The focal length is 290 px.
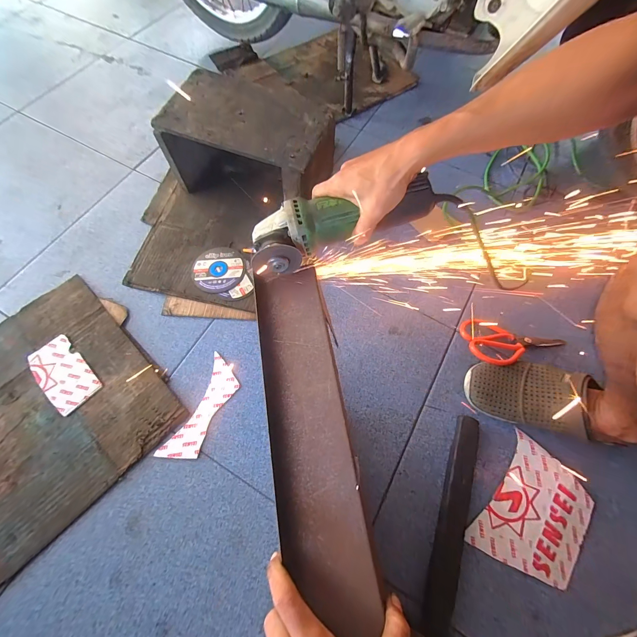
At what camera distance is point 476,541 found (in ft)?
1.392

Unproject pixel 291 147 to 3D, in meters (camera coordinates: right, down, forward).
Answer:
(-0.047, -0.291, 0.500)

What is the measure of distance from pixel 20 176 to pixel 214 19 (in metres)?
0.703

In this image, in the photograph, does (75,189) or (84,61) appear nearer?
(75,189)

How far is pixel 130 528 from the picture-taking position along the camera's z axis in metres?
0.424

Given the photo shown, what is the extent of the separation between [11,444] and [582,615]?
0.870 meters

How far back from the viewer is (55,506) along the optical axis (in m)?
0.427

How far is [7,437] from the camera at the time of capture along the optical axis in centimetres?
46.1

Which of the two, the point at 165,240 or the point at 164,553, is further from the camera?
the point at 165,240

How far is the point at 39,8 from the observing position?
999 mm

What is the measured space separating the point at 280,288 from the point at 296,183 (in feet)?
0.759

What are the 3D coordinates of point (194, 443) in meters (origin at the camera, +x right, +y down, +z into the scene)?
(-0.196, 0.198, 0.465)

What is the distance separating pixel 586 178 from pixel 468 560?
81.1 centimetres

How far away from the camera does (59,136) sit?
74.2 cm

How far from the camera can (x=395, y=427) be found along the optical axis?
18.93 inches

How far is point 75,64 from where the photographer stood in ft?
2.855

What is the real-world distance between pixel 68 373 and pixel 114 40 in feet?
3.547

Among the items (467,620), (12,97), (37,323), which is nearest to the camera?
(467,620)

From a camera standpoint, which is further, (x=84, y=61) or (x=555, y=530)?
(x=84, y=61)

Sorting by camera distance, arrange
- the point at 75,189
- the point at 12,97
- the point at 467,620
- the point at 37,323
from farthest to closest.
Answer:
the point at 12,97, the point at 75,189, the point at 37,323, the point at 467,620

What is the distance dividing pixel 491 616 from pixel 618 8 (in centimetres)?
91.2

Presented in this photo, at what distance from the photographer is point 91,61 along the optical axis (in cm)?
87.5

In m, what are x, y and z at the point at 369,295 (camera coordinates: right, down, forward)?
(0.099, -0.044, 0.568)
